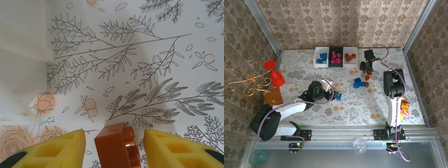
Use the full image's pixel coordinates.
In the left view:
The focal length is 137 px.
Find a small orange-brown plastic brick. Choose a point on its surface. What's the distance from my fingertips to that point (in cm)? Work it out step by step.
Where the fingertips would meet: at (114, 136), depth ≈ 9.3 cm
Small orange-brown plastic brick: at (115, 145), depth ≈ 8.8 cm
Ahead = object depth − fingertip depth = 8.8 − 9.3 = -0.5 cm
Right of the fingertips ≈ 0.0 cm
Down from the fingertips ≈ 0.4 cm
Distance = √(ahead² + right² + down²) = √((-0.5)² + 0.0² + 0.4²) = 0.6 cm
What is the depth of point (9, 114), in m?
0.090
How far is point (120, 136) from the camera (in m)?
0.088
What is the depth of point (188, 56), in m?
0.113
